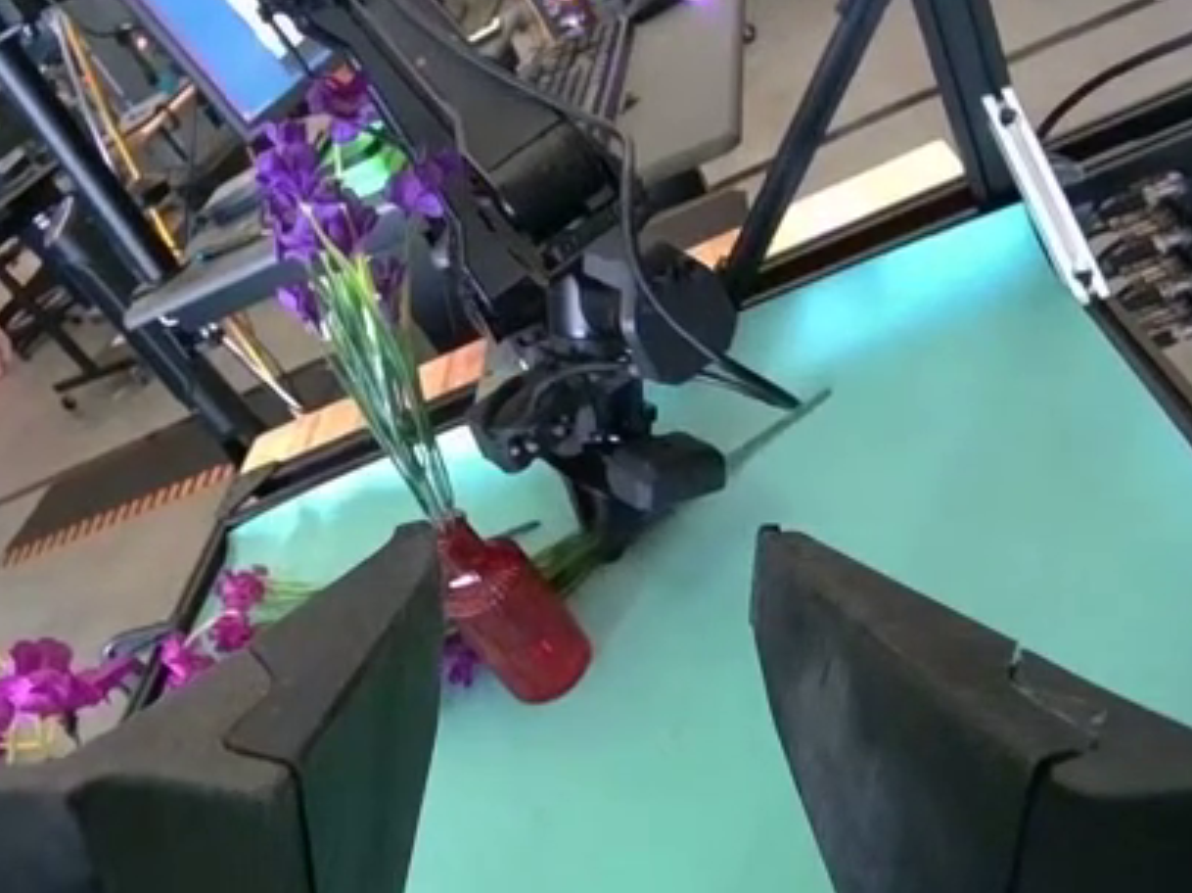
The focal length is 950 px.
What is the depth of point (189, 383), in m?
2.629
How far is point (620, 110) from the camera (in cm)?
109.5
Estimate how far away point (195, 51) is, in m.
0.975
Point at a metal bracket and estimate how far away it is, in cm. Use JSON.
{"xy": [1058, 230], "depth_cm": 60.3}
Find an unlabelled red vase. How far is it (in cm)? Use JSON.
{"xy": [518, 624], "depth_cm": 53.5}
